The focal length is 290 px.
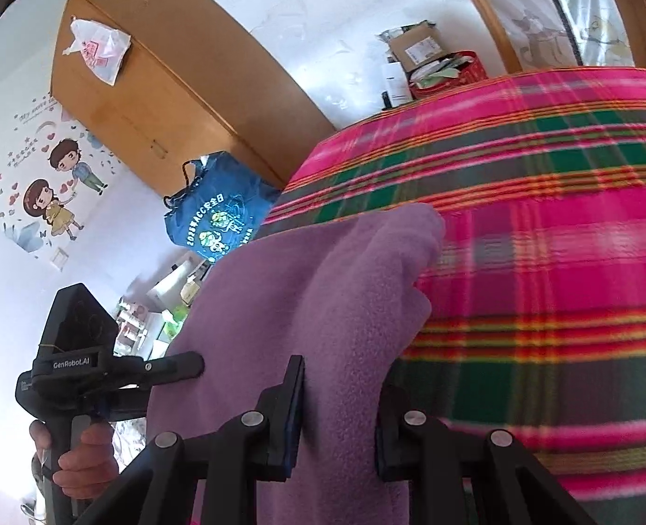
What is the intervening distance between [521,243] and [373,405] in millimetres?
153

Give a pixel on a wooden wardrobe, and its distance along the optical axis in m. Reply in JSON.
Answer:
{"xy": [172, 77], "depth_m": 0.804}

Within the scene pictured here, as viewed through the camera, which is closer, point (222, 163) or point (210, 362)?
point (210, 362)

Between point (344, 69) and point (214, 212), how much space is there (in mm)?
970

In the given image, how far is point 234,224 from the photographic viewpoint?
2.497ft

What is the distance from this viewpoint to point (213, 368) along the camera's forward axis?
0.17 m

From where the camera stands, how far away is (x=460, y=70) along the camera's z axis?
759 millimetres

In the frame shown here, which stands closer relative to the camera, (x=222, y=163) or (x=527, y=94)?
(x=527, y=94)

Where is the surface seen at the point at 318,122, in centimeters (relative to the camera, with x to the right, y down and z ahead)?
(-2.8, -72.9, 137.0)

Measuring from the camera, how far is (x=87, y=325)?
0.19m

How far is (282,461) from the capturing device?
0.06 meters

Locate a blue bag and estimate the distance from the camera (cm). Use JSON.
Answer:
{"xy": [219, 208], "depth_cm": 73.5}

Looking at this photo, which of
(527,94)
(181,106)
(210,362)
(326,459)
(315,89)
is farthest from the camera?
(315,89)

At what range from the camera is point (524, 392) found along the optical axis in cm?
11.0

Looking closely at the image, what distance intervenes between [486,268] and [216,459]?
0.18 m

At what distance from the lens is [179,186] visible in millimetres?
1353

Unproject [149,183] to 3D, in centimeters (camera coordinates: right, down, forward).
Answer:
(-100.8, -48.0, 141.4)

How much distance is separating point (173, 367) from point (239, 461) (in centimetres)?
13.8

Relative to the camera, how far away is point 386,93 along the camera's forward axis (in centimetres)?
115.1
